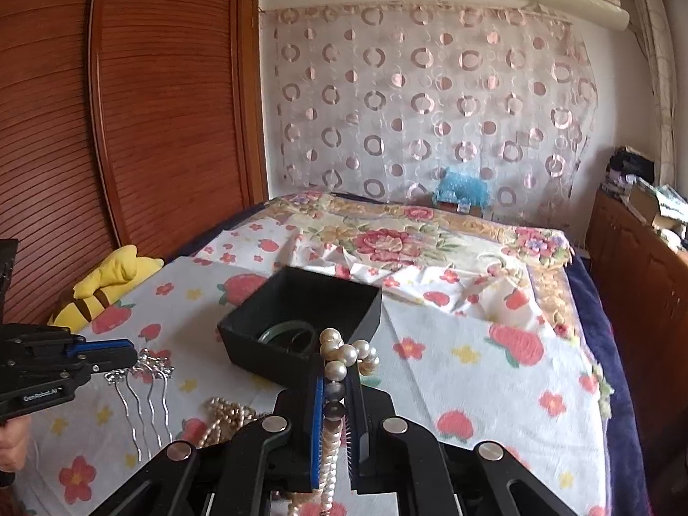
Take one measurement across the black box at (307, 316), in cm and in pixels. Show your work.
Actual size ~ 15.6 cm
Edges: (240, 366), (356, 282)
Apparent size = sqrt((356 - 240)**2 + (366 - 282)**2) = 143 px
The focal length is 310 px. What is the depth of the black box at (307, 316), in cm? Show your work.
Distance from the camera = focal length * actual size / apparent size = 310 * 15.6 / 143 = 33.8 cm
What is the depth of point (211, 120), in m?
1.067
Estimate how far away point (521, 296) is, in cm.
70.3
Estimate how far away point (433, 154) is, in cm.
184.4
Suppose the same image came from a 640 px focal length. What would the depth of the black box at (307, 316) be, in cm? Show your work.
Distance from the camera = focal length * actual size / apparent size = 640 * 15.6 / 143 = 69.8 cm
